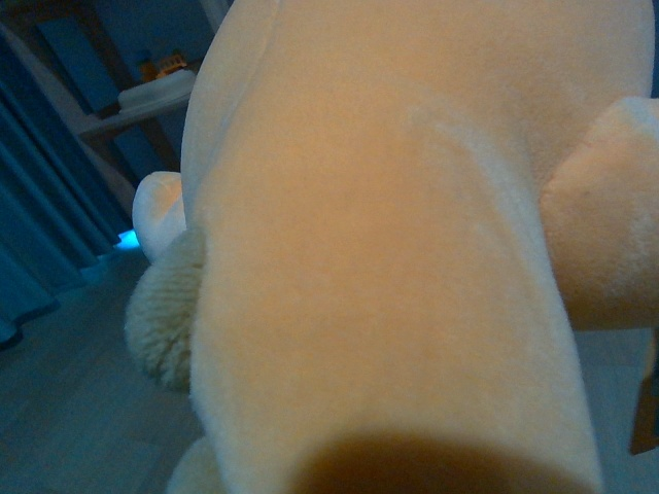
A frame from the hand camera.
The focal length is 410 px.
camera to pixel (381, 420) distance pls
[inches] 2.4 inches
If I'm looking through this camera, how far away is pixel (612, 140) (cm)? 7.9 centimetres
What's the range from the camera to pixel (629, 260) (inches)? 3.2 inches
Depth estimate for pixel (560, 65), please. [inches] 3.2 inches
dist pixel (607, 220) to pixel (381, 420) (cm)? 5.9 centimetres
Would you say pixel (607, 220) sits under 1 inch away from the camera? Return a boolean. false
